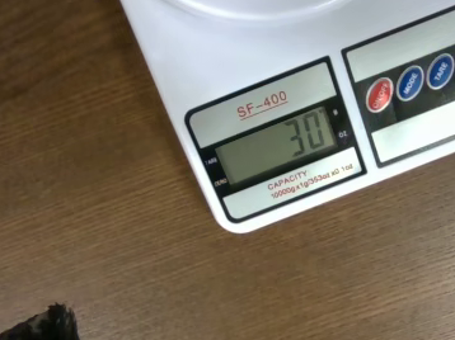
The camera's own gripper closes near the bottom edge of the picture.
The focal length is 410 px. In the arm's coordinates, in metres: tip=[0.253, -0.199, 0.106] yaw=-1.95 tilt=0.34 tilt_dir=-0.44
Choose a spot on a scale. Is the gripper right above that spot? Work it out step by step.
Scale: at (332, 64)
Going straight down, the gripper lands at: (270, 231)
Gap right in the image ≈ 0.026 m
Gap up in the image ≈ 0.079 m
Image right, in the arm's axes = (cos(yaw), sin(yaw)) = (cos(-1.95), sin(-1.95)) = (-0.370, -0.929)
Image up, in the arm's axes = (-sin(yaw), cos(yaw)) = (0.929, -0.370)
Move = gap right × image right + gap up × image up = 0.026 × (-0.370, -0.929) + 0.079 × (0.929, -0.370) = (0.064, -0.053) m
New position = tip + move = (0.253, -0.199) + (0.064, -0.053) = (0.317, -0.252) m
Length of the move = √(0.064² + (-0.053)²) = 0.083 m
Lined up (within 0.02 m)? 0.083 ≥ 0.02, so no
